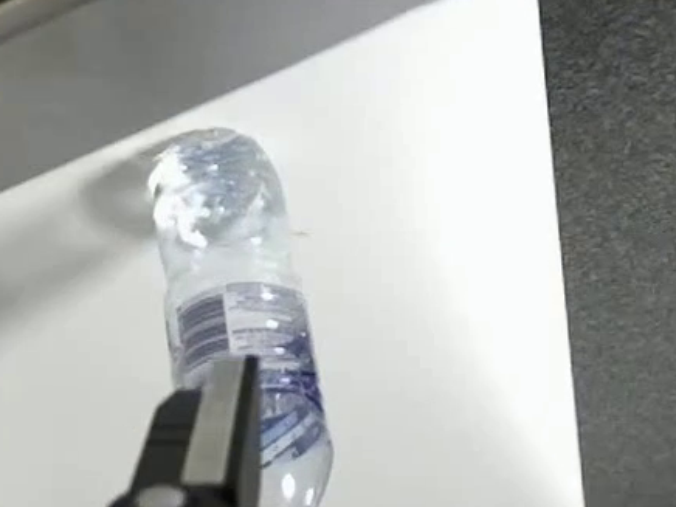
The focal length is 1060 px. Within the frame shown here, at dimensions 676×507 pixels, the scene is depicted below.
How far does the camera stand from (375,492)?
91.7cm

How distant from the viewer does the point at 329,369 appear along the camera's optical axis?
2.389 feet

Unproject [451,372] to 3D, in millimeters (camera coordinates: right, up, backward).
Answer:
(82, -86, -767)

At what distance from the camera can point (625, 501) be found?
3904mm

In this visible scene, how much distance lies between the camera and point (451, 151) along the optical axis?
0.567 meters

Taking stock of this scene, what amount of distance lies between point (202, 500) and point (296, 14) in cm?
5.6

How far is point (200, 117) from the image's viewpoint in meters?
0.511

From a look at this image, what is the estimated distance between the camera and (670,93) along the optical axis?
2084 mm

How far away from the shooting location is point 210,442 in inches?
5.10

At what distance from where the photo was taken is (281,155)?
0.541 meters

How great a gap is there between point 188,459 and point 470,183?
479mm

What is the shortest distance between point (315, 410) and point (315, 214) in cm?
16.0

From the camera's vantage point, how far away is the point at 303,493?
0.432m

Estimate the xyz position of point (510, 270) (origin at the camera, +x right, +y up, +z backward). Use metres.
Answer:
(0.109, -0.011, -0.671)

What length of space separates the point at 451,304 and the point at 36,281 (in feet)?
0.864

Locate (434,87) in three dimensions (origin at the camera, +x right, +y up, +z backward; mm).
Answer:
(48, 82, -525)
